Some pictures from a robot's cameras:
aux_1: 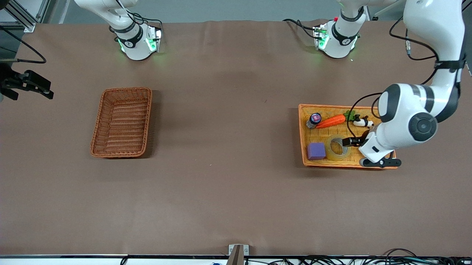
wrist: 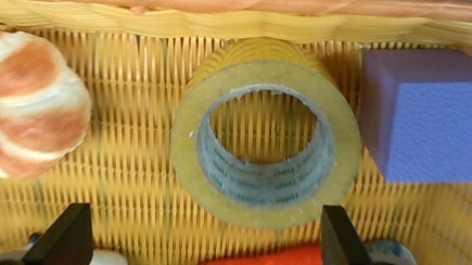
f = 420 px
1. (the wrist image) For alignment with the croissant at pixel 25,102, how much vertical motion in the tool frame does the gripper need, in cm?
4 up
